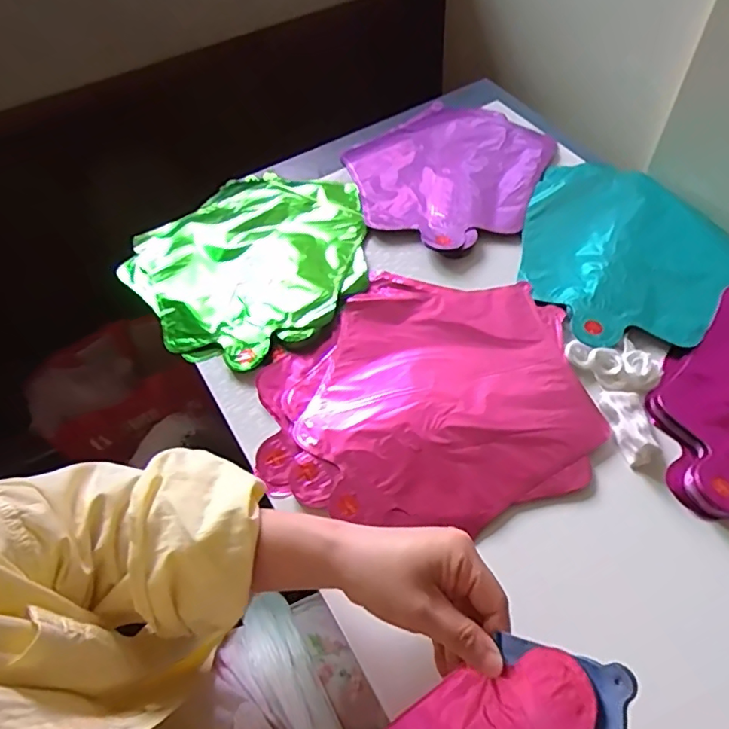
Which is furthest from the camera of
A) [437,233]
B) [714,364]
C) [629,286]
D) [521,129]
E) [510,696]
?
[521,129]

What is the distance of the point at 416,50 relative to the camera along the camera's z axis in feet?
3.146

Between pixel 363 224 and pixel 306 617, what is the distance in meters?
0.401

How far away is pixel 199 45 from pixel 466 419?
0.881 meters

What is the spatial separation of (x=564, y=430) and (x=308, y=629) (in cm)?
29.7

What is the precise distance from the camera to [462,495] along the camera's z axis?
1.373 feet

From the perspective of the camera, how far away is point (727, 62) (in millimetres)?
524

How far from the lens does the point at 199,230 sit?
24.38 inches

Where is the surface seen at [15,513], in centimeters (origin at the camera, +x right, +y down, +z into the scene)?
(-20.2, 8.7, 32.4)

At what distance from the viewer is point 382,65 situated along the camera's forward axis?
0.927m

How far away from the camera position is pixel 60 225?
1.008 meters

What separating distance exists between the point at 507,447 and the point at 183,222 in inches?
17.10

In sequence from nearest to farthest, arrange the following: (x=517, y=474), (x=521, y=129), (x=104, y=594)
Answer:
(x=104, y=594) < (x=517, y=474) < (x=521, y=129)

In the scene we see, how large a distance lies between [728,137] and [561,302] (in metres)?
0.238

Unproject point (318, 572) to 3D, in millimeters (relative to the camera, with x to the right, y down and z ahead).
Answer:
(-27, 123, 330)

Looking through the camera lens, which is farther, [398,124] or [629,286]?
[398,124]

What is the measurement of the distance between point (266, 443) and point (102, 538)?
145mm

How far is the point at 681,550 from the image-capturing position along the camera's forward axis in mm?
399

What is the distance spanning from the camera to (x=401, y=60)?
951mm

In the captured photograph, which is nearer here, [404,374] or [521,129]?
[404,374]

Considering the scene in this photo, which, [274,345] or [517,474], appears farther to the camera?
[274,345]

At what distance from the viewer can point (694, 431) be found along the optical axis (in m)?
0.437

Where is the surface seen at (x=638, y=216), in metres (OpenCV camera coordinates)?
(0.283, -0.153, 0.577)
